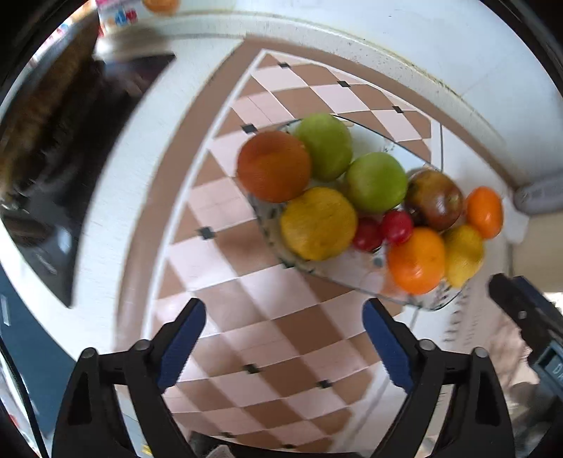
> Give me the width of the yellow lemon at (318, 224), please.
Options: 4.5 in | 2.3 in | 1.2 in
2.3 in
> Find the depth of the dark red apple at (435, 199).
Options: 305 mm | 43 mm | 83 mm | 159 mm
159 mm
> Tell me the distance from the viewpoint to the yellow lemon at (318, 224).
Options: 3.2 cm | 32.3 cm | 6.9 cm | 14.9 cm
14.9 cm
